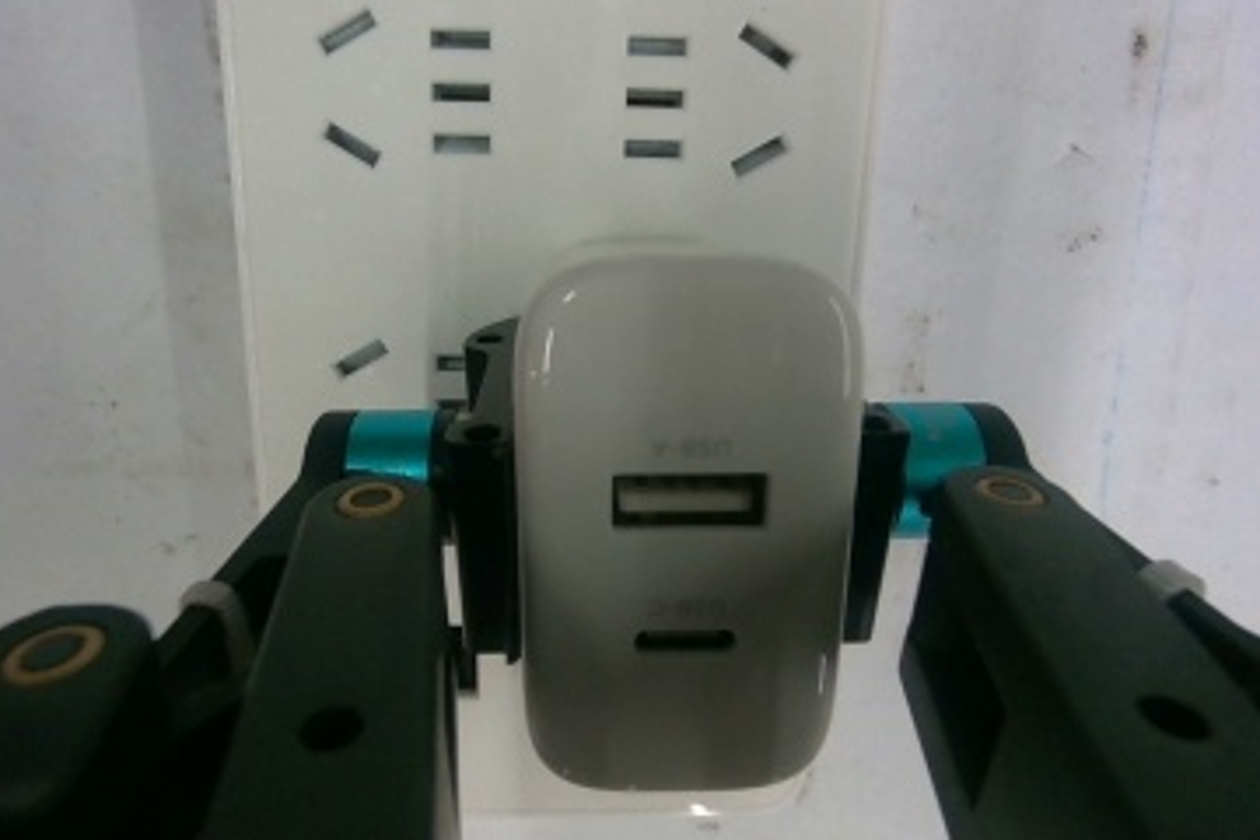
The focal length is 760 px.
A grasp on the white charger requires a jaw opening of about 3.6cm.
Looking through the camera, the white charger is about 7.7cm away.
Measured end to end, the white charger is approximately 6.0cm.
